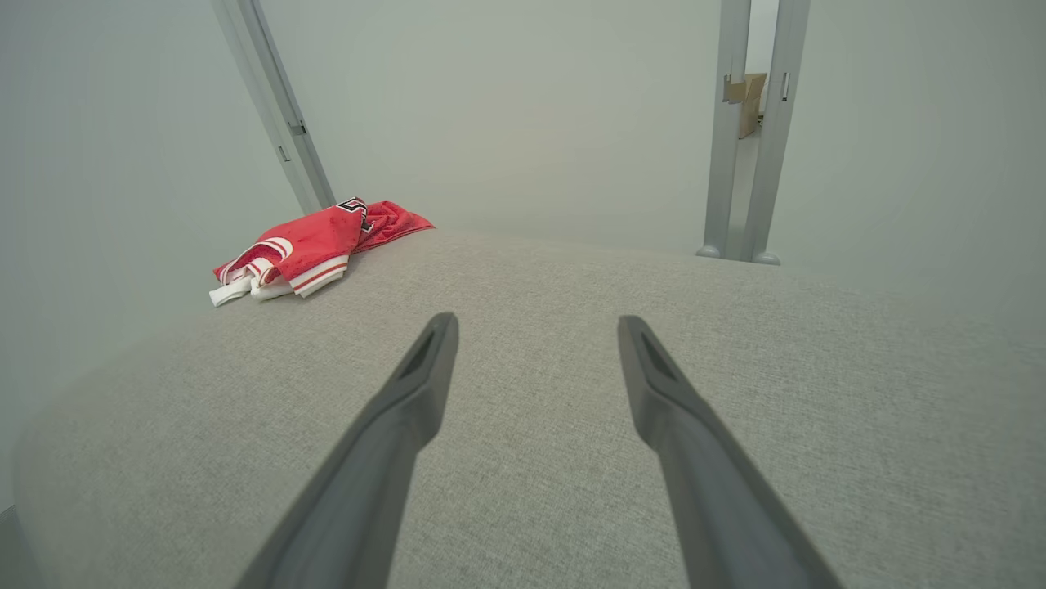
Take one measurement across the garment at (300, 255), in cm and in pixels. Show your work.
Real size ≈ 27.9 cm
Opposite edges: (214, 304), (395, 203)
Size in pixels = √((395 − 214)² + (304 − 203)²) = 207 px
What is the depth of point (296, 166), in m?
0.990
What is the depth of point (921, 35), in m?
0.430
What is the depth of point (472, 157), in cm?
83.2
